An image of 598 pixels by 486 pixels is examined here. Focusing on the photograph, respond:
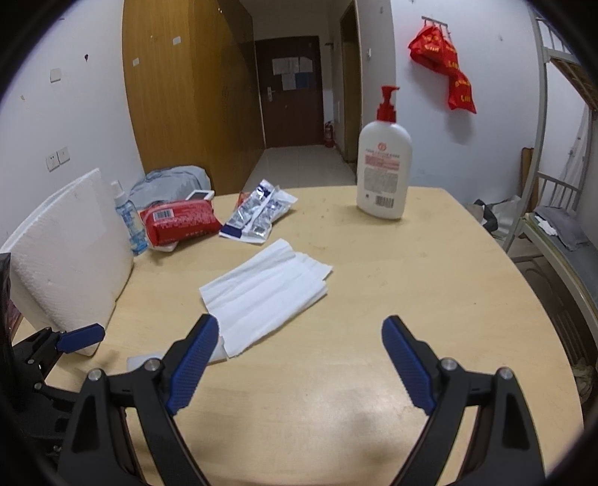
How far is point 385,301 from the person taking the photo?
0.221 m

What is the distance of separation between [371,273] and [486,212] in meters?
1.678

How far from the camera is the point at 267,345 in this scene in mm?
193

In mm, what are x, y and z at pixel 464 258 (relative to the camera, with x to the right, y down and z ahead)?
(227, 6, 256)

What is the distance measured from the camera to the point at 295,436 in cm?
12.8

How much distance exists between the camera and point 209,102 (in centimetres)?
137.6

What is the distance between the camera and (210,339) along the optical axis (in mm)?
102

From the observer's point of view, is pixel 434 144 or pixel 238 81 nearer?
pixel 434 144

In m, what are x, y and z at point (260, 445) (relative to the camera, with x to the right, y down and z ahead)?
(-0.029, 0.140, 0.123)

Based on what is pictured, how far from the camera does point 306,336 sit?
198 mm

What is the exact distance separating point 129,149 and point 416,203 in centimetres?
183.5

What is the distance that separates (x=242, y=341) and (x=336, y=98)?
3.571 m

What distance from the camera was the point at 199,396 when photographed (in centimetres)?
15.3

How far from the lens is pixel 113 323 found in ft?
0.681

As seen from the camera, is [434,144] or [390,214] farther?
[434,144]

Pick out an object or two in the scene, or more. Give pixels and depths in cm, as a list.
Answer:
- white creased tissue (262, 295): 23.1 cm
- round pale wooden table (430, 299): 21.4 cm

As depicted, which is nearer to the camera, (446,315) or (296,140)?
(446,315)

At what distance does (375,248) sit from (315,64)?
3.963 meters
